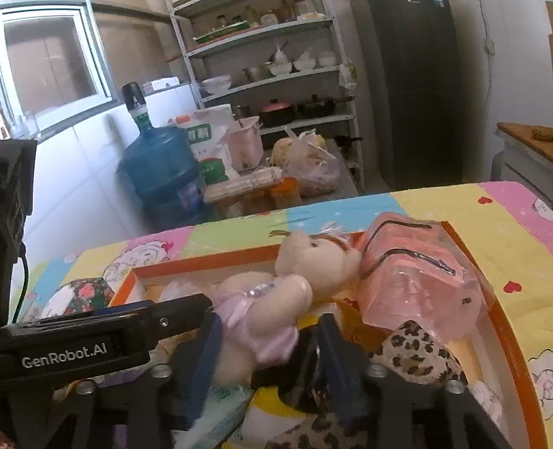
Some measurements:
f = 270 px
Is the spot at (x=386, y=125) nearer the camera than the spot at (x=195, y=241) is?
a) Yes b) No
b
What's the distance to the spot at (x=308, y=257) from the camera position?
a) 31 millimetres b) 68 millimetres c) 149 millimetres d) 326 millimetres
c
What distance separates the spot at (x=412, y=91) from the spot at (x=308, y=257)?
a) 2571 millimetres b) 1653 millimetres
b
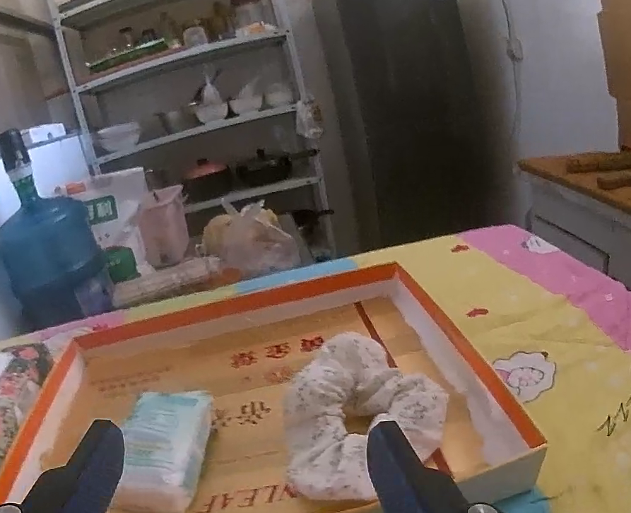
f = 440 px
Is the spot at (x=53, y=296) nearer the camera than the spot at (x=39, y=169) is?
a) Yes b) No
a
What's the distance to the spot at (x=491, y=70) from the camera position?
a) 1037 millimetres b) 1849 millimetres c) 3295 millimetres d) 5873 millimetres
b
What distance separates the spot at (x=491, y=70) from the spot at (x=53, y=296)?
a) 3875 millimetres b) 7424 millimetres c) 2023 millimetres
c
